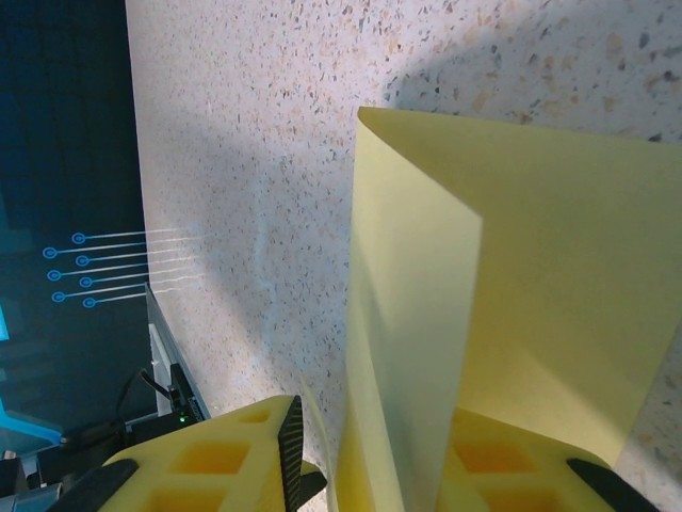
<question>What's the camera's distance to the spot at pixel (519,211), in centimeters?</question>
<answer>9.9 cm</answer>
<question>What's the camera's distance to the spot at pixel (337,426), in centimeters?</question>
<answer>19.7 cm</answer>
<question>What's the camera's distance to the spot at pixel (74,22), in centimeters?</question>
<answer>52.2 cm</answer>
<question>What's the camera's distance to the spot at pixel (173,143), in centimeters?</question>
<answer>39.7 cm</answer>
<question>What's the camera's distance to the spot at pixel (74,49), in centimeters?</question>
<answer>53.3 cm</answer>
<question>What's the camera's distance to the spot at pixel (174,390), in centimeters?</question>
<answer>51.6 cm</answer>
